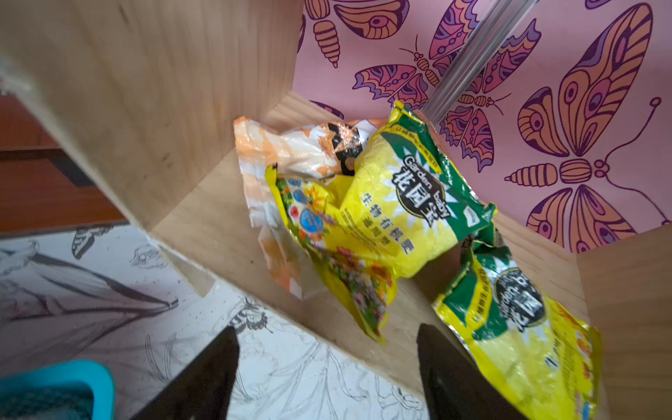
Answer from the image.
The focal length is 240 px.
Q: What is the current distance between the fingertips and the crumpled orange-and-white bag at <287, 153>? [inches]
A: 4.9 in in a straight line.
